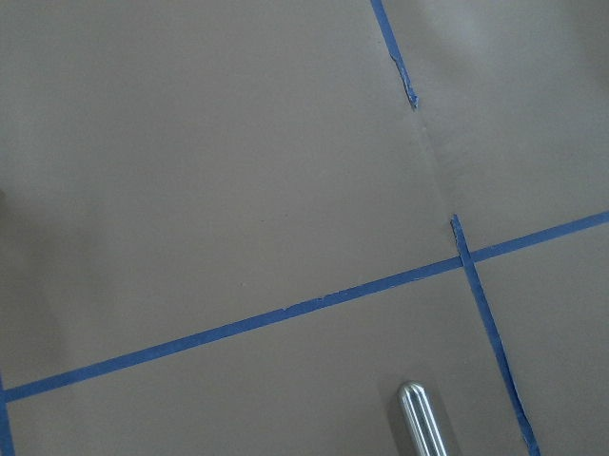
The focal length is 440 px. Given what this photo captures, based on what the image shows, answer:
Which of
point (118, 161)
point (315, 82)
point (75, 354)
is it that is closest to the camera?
point (75, 354)

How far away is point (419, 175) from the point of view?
0.403m

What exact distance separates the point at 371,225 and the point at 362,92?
12.7 centimetres

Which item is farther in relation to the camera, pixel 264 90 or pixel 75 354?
pixel 264 90

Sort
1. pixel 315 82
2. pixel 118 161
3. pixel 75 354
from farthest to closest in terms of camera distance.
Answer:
pixel 315 82
pixel 118 161
pixel 75 354

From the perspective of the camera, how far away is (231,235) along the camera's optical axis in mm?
382

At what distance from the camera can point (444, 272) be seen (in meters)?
0.389

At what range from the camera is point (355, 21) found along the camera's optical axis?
42.7 cm

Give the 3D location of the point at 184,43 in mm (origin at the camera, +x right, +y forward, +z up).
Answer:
(-112, 411, 174)

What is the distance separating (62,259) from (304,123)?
239mm

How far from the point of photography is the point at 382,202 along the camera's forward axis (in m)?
0.396

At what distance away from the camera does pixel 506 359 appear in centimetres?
37.6

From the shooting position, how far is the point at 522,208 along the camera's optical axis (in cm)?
40.4

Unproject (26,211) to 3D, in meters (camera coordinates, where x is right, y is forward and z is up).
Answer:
(-0.236, 0.373, 0.016)

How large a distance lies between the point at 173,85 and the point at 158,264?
0.535 feet

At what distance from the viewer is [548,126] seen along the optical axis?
0.421 m

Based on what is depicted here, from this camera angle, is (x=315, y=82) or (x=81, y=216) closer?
(x=81, y=216)

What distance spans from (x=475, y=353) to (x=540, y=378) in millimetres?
59

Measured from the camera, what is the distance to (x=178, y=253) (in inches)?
14.81

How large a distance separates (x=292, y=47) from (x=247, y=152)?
0.367ft

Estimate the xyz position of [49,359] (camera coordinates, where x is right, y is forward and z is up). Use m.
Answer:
(-0.205, 0.354, -0.104)

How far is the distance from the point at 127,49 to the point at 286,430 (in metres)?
0.363

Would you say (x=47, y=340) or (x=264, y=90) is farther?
(x=264, y=90)
